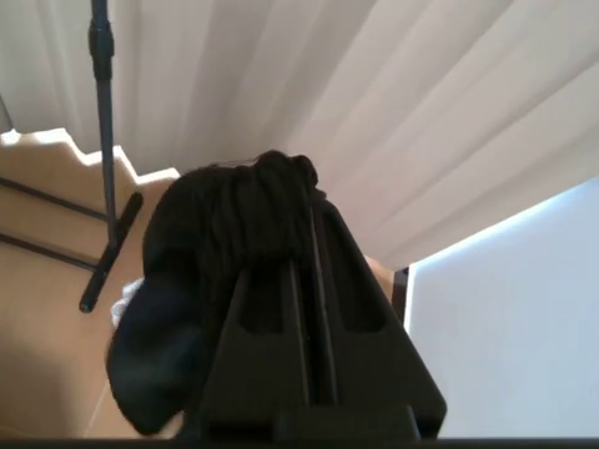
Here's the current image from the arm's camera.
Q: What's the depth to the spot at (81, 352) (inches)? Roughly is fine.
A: I'd estimate 42 in.
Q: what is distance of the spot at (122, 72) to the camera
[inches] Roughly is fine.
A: Roughly 37 in from the viewpoint.
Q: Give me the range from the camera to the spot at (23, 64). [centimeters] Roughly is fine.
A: Looks like 97 cm.
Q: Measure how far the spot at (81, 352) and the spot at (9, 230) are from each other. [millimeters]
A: Estimated: 421 mm.
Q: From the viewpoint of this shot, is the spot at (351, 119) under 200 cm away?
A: Yes.
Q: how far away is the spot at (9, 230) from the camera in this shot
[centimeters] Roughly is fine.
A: 111 cm or so.
